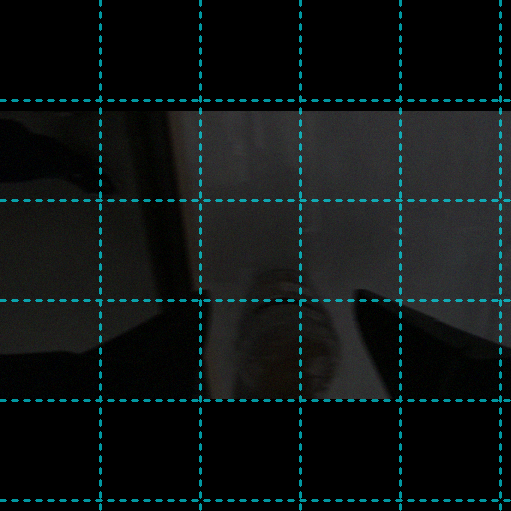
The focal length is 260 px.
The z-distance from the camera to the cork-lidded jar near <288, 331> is nine centimetres.
